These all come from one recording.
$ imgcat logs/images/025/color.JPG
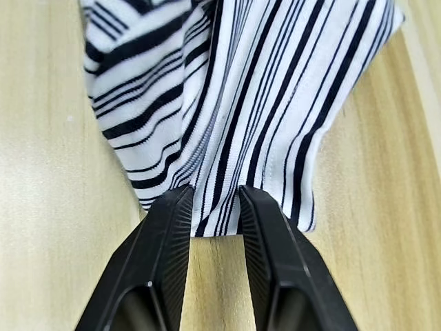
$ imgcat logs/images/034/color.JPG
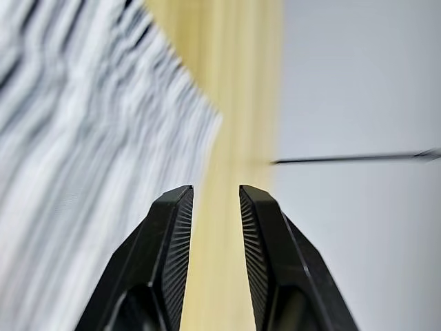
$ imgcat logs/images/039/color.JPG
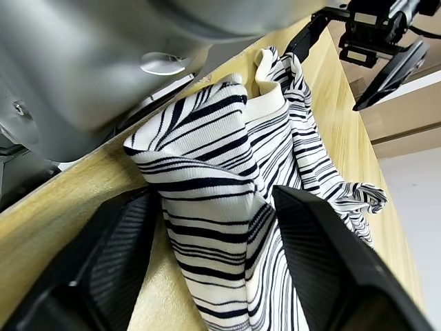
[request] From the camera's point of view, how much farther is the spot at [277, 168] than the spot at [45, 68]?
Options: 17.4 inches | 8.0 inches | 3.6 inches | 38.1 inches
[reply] 3.6 inches
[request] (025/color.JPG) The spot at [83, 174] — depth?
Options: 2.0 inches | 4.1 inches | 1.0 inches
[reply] 4.1 inches
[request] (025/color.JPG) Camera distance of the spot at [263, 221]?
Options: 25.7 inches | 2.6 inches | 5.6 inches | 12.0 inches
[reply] 2.6 inches
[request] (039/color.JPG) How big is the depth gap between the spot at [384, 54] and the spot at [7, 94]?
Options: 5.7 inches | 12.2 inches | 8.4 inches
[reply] 5.7 inches
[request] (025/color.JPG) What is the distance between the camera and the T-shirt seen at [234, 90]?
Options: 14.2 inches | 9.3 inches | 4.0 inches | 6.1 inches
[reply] 4.0 inches
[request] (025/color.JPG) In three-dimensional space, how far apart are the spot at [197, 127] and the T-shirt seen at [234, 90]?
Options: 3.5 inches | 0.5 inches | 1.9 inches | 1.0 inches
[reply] 1.0 inches
